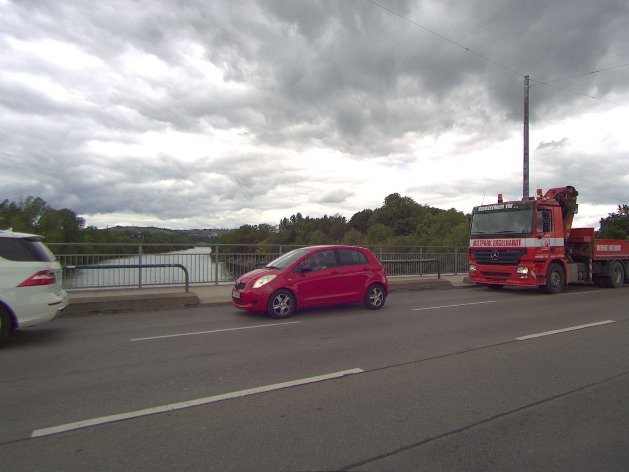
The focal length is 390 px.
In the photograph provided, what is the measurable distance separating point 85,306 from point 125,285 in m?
3.18

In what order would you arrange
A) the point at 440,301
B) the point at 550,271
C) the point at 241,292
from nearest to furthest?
the point at 241,292
the point at 440,301
the point at 550,271

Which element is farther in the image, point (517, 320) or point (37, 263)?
point (517, 320)

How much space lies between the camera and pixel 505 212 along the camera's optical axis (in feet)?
45.9

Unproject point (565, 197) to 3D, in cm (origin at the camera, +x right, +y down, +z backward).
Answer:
(874, -129, -1317)

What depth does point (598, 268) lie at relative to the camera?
14.2 m

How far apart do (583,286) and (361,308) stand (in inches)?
356

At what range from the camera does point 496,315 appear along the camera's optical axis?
24.5ft

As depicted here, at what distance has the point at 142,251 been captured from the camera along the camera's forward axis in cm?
1182

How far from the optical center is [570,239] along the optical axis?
13644mm

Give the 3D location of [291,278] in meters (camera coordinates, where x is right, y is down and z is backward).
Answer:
(-0.48, 0.85, -8.15)

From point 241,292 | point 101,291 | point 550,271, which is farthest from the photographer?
point 550,271

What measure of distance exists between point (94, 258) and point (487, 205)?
12.4 m

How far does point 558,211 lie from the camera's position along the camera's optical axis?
41.4 feet

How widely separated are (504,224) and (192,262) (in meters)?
11.0

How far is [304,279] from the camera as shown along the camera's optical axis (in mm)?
8308

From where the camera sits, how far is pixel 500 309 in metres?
8.15

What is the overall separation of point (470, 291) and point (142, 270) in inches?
389

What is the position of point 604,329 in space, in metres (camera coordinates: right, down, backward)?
(4.80, 1.48, -6.22)

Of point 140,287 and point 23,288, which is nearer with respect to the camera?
point 23,288

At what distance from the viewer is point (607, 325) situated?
6.50 meters

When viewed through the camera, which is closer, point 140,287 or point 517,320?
point 517,320

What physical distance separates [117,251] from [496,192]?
12.8 metres
